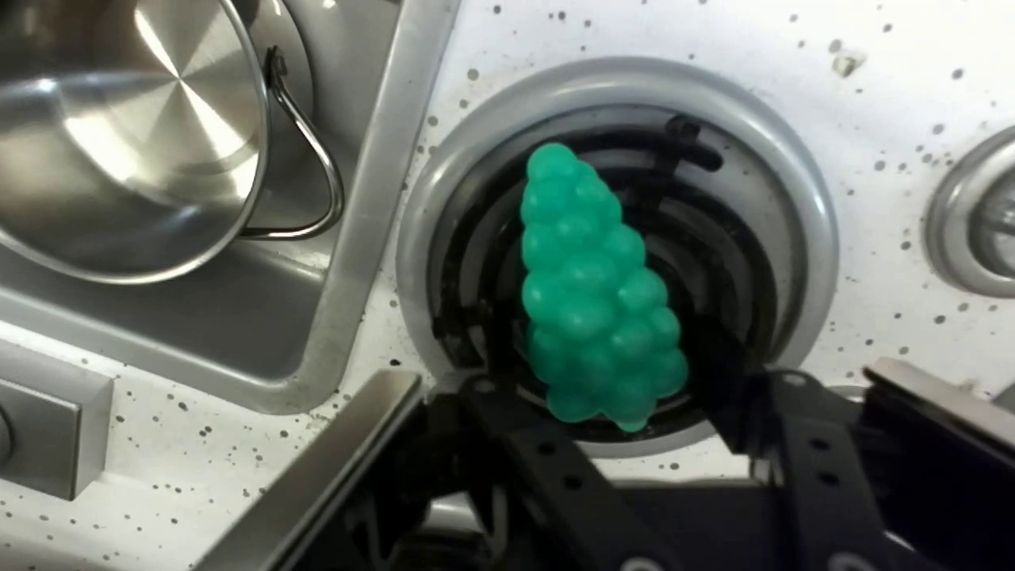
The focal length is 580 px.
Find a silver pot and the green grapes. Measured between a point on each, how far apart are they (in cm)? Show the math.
Silver pot: at (170, 151), depth ≈ 21.5 cm
Green grapes: at (583, 270), depth ≈ 14.2 cm
Gap across the image ≈ 15.0 cm
Depth gap = 21.5 − 14.2 = 7.3 cm
Straight-line distance = √(gap across the image² + depth gap²) = √(15.0² + 7.3²) = 16.7 cm
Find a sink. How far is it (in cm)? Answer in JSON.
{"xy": [353, 273], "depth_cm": 19.5}
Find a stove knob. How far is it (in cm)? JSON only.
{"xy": [992, 219], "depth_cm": 16.1}
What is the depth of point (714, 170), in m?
0.16
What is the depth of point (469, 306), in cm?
18.6
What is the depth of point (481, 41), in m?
0.16
